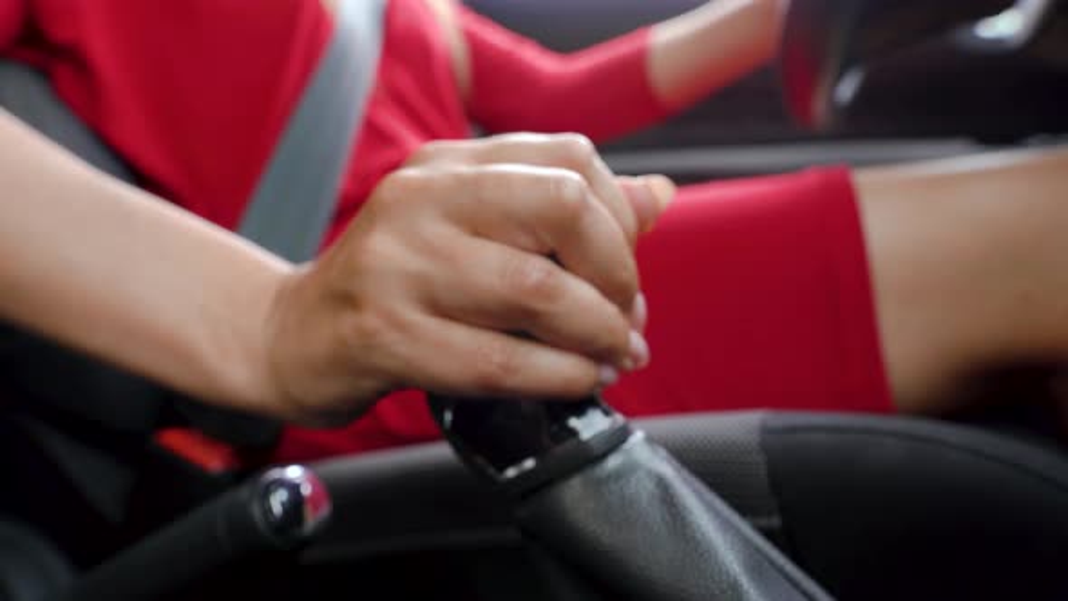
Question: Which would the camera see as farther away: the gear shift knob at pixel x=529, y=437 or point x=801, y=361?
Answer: point x=801, y=361

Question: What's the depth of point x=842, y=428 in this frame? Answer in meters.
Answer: about 0.715 m

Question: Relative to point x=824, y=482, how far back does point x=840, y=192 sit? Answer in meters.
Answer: about 0.161 m

